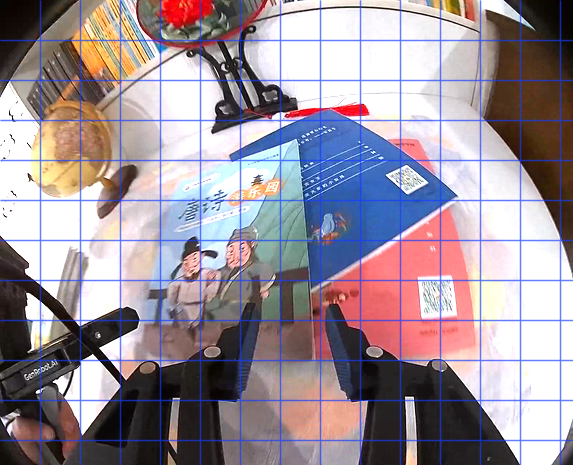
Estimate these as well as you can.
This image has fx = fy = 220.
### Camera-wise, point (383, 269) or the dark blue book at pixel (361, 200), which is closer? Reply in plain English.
Point (383, 269) is nearer the lens.

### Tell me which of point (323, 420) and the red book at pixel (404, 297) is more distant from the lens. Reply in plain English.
The red book at pixel (404, 297) is further away.

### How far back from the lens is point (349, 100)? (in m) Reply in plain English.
Its depth is about 0.288 metres.

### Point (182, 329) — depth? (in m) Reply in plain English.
About 0.168 metres from the camera.

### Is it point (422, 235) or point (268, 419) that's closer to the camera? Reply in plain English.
Pretty sure it's point (268, 419).

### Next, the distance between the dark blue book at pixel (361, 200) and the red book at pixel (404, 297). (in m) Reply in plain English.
0.087 metres

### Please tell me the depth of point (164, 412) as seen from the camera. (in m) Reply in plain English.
Close to 0.052 metres.

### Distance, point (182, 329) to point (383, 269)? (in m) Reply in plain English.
I'd say 0.170 metres.

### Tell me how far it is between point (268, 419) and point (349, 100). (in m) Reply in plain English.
About 0.420 metres apart.

